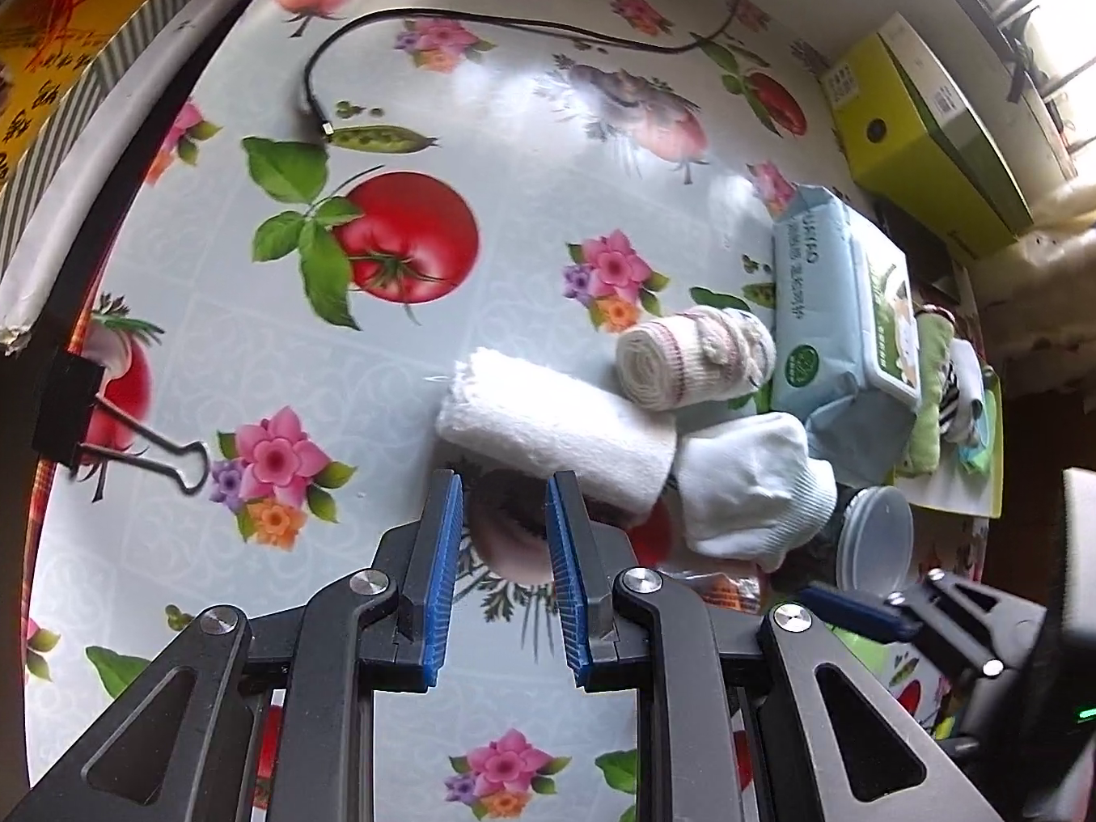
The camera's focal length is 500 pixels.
Q: What would you say the width of the white fluffy towel roll located at 540,421 is? Round it.
A: about 4 centimetres
